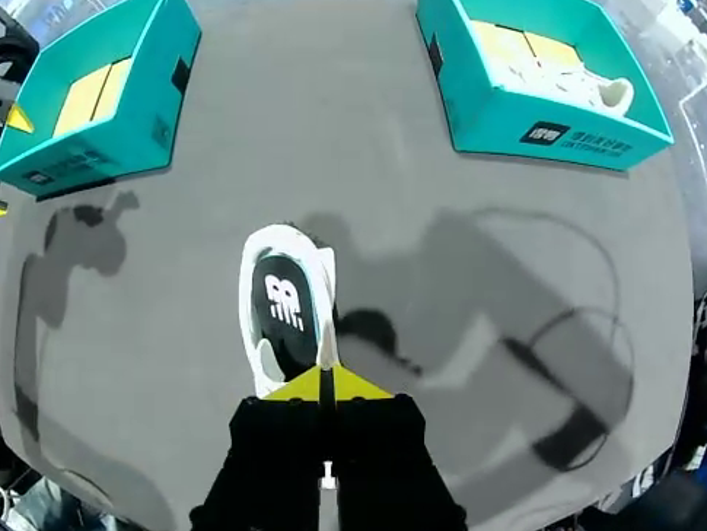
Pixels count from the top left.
pixel (x=461, y=382) depth (from camera):
341 millimetres
lens-to-pixel (x=161, y=436) distance:
322 millimetres
point-to-point distance pixel (x=567, y=175)–pixel (x=161, y=436):
704 millimetres
which nearer pixel (x=449, y=64) or pixel (x=209, y=121):
pixel (x=449, y=64)
direct distance pixel (x=449, y=64)–pixel (x=209, y=121):
344 millimetres
pixel (x=505, y=251) ↔ pixel (x=461, y=382) distance:
171 millimetres
pixel (x=110, y=388) depth:
328 millimetres
